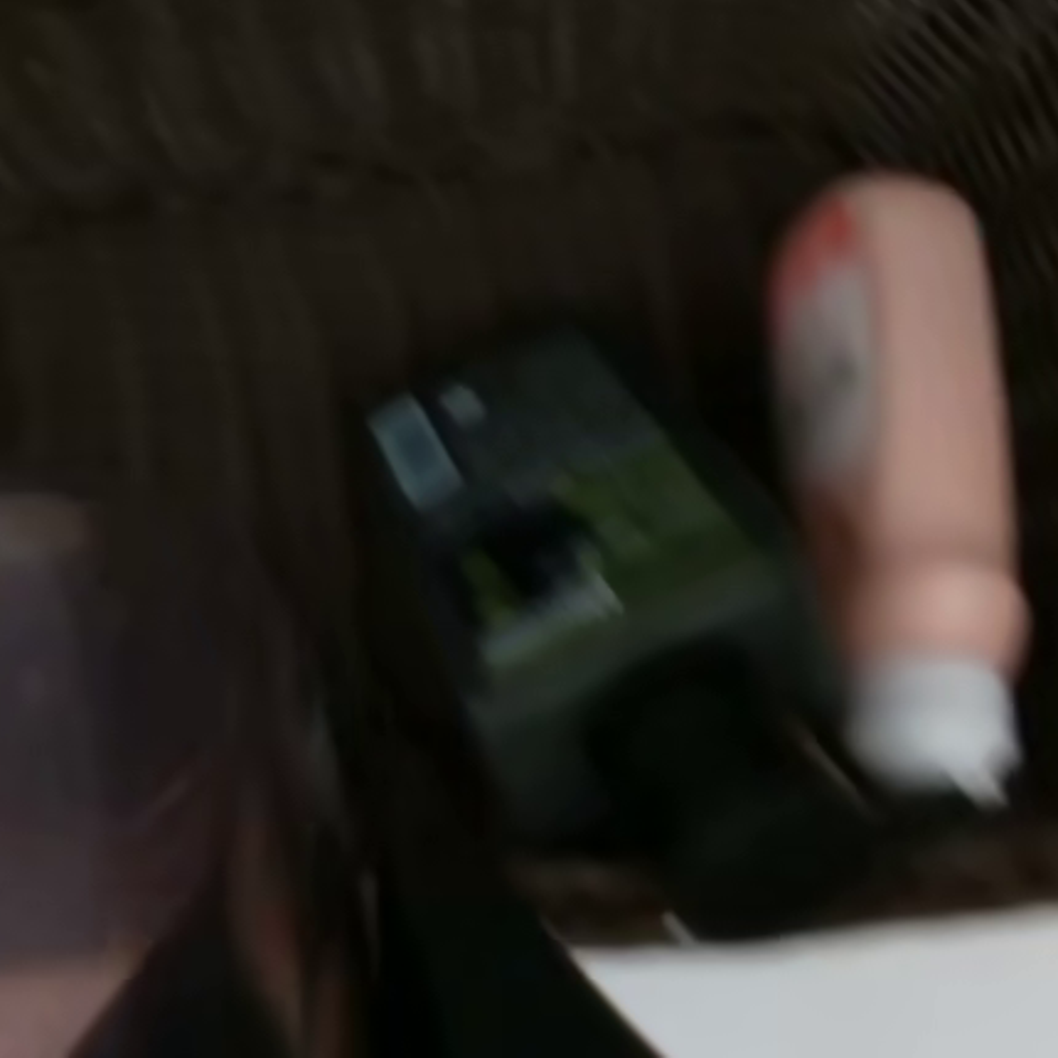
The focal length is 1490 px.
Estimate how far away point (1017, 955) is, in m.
0.309
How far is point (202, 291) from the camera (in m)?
0.354
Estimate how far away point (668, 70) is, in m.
0.337
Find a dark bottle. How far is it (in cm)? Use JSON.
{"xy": [562, 554], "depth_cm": 26.7}
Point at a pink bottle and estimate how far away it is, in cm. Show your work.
Pixel: (894, 483)
Edges: (862, 174), (939, 790)
Size in pixels = sqrt((939 - 862)**2 + (790 - 174)**2) = 621 px
Real size ~ 11.6 cm
Distance from the camera = focal length * real size / size in pixels = 1490 * 11.6 / 621 = 27.8 cm
